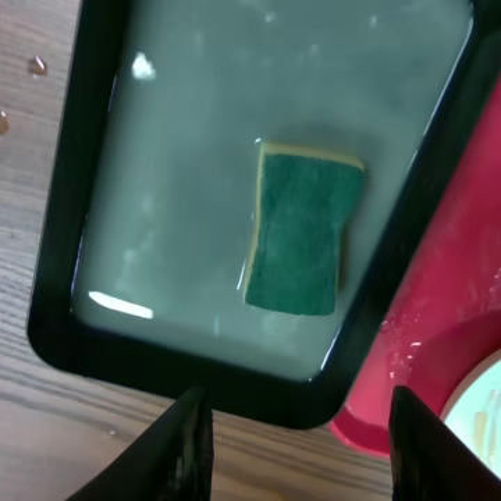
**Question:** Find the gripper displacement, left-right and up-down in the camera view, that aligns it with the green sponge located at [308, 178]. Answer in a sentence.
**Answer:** Lining the jaws up with the green sponge requires a translation of 0.4 centimetres right and 0.4 centimetres up.

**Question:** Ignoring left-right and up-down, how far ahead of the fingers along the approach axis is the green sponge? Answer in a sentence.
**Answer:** Looking down the gripper's axis, the fingertips are behind the green sponge by 15.4 centimetres.

